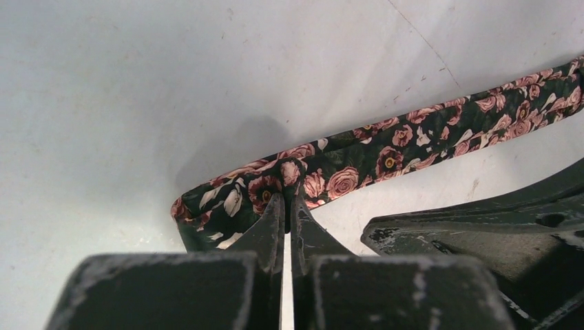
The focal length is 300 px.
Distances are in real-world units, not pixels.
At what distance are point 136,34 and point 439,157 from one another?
205 millimetres

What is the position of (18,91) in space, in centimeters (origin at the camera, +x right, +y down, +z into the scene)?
(-9.2, -2.5, 9.8)

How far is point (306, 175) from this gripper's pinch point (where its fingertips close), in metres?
0.02

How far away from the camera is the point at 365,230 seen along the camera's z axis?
0.16m

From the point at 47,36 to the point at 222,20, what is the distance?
6.1cm

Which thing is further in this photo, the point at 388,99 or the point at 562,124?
the point at 562,124

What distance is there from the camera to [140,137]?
122mm

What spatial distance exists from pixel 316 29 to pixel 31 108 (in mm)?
122

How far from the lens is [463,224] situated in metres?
0.13

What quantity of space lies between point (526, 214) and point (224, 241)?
0.435 ft

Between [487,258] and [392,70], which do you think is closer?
[487,258]

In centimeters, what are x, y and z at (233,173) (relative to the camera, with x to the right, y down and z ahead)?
(-3.0, 0.4, 14.5)

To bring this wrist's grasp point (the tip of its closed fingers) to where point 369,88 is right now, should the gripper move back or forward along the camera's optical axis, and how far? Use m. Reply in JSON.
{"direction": "forward", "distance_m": 0.027}

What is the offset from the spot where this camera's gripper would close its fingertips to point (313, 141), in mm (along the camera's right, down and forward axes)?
(13, -31, 16)

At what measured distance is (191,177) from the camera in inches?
5.45

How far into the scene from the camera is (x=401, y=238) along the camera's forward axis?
149 mm

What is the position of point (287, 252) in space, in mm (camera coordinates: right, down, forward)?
(-2, 23, 77)

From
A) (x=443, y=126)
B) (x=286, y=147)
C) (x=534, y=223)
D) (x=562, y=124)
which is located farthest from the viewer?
(x=562, y=124)

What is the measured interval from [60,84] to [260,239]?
90 millimetres

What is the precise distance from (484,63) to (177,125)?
233 mm

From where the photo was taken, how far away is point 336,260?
0.03 m

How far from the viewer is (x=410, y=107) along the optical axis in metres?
0.20

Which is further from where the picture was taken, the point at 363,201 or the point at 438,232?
the point at 363,201

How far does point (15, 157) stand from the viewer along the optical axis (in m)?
0.10

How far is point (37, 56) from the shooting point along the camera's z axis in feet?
0.32

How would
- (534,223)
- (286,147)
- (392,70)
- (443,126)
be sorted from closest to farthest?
(534,223), (286,147), (392,70), (443,126)

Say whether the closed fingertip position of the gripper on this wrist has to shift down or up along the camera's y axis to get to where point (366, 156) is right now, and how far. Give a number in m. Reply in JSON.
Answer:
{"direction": "up", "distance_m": 0.023}
